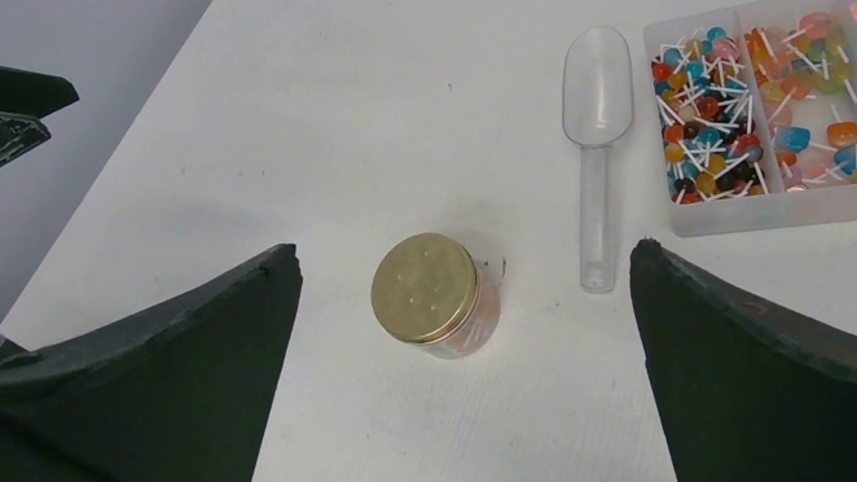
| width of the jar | 7.9 centimeters. |
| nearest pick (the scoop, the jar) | The jar. |
